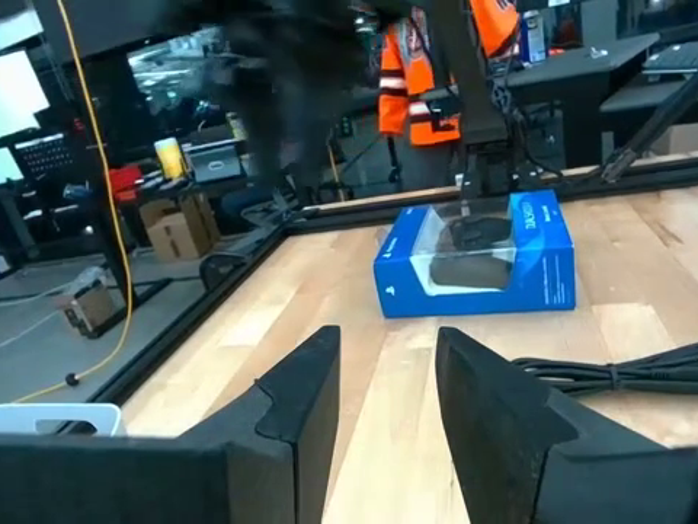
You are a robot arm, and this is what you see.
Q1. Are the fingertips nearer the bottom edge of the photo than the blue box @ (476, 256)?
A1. Yes.

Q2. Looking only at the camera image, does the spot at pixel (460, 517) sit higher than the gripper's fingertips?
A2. No.

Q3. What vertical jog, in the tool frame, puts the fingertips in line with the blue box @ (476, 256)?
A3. Go 8.7 centimetres down.

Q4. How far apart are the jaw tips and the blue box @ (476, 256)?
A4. Distance is 35.1 centimetres.

